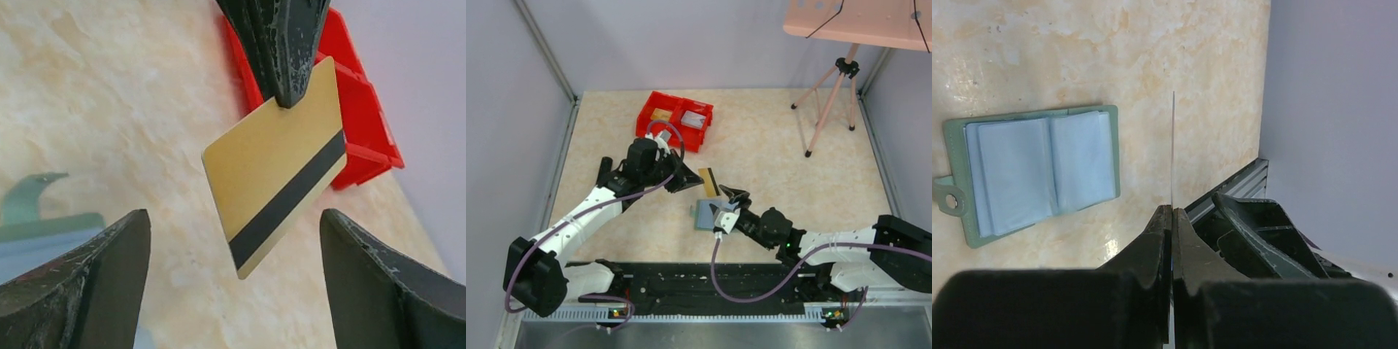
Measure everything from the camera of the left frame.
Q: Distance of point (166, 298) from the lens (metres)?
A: 0.310 m.
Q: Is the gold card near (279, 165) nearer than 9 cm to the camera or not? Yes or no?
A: No.
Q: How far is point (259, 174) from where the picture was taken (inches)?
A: 6.1 in.
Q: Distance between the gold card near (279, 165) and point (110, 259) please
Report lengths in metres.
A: 0.078 m.
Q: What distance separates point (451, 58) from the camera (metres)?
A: 0.607 m.
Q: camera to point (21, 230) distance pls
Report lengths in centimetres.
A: 26.3 cm.
